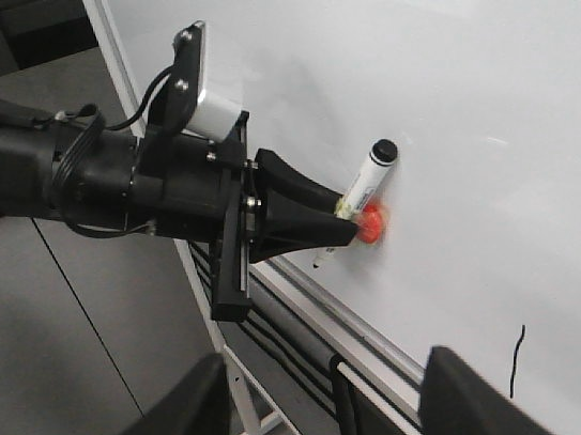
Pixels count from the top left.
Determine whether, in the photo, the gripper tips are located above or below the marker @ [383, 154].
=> In the photo, the gripper tips are below the marker @ [383, 154].
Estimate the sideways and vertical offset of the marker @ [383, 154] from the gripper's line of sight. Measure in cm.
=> Correction is 3.4 centimetres right and 1.4 centimetres up.
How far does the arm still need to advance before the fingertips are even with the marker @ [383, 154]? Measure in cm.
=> Approximately 20.4 centimetres.
